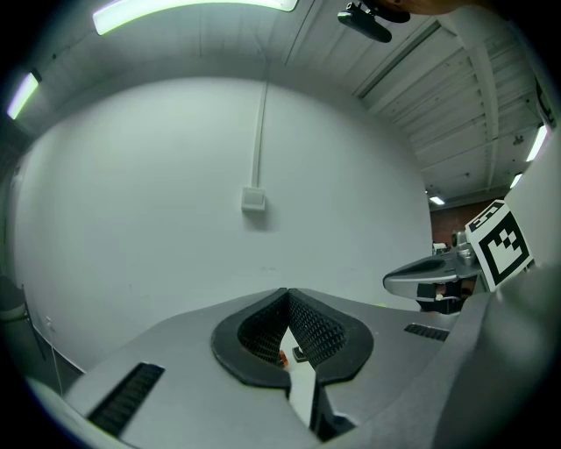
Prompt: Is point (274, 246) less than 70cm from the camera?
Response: Yep

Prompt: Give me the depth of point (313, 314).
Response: ~7.4cm

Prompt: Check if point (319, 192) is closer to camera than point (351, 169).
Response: Yep

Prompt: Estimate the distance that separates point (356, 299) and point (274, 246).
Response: ~54.3cm

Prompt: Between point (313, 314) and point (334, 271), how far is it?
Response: ~57.1cm

